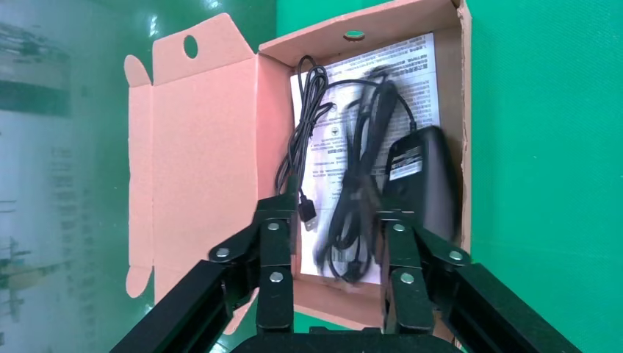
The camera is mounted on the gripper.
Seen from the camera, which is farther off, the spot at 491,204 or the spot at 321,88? The spot at 321,88
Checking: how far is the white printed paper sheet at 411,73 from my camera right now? Approximately 0.262 metres
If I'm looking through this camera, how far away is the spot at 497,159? Approximately 0.234 metres
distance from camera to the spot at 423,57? Approximately 0.256 metres
